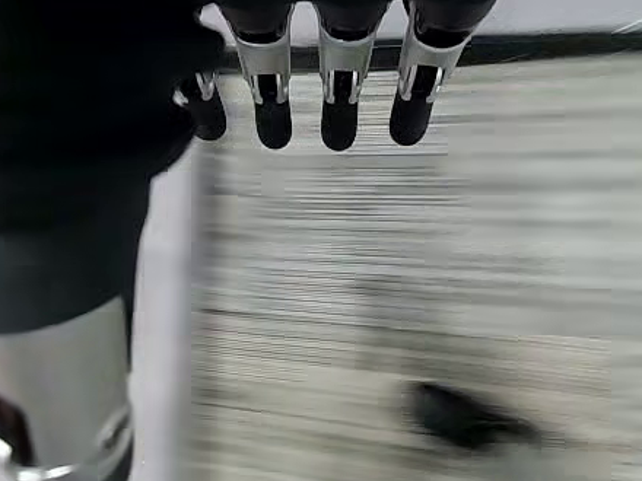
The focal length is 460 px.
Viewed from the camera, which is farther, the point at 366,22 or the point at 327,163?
the point at 327,163

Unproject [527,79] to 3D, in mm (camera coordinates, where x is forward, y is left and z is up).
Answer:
(645, -283, 222)

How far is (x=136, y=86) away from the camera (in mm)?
52

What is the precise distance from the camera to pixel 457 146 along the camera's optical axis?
65.2 cm

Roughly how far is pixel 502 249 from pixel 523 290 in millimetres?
58

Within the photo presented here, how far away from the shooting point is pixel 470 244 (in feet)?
2.051

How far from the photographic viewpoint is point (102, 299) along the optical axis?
60 mm

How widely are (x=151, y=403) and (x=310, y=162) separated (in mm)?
391

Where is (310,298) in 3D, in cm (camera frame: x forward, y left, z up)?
(65.7, 1.6, -8.2)

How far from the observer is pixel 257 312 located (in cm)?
66.9

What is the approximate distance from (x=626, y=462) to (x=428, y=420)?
224 millimetres

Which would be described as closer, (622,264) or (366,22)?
(366,22)

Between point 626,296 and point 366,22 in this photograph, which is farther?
point 626,296

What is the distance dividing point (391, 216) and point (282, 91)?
50.9 centimetres

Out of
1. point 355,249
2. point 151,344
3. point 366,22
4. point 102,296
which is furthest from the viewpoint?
point 355,249

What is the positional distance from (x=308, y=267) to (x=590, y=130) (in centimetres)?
41.5

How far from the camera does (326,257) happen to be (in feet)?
2.175

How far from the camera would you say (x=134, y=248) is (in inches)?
2.60

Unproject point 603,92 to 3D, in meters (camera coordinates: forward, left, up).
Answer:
(0.620, -0.371, 0.195)

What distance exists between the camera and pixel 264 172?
701 millimetres

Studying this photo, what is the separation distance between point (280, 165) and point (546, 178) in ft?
1.207

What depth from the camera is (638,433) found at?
54.5cm

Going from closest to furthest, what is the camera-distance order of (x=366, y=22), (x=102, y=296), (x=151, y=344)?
1. (x=102, y=296)
2. (x=366, y=22)
3. (x=151, y=344)
